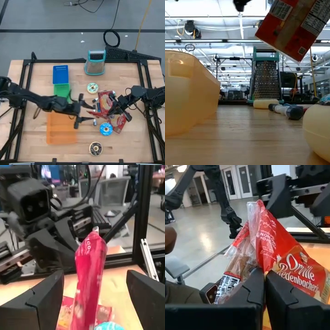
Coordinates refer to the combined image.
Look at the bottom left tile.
distance from fingertips to the bag at x=89, y=275 (centimetres):
2.6
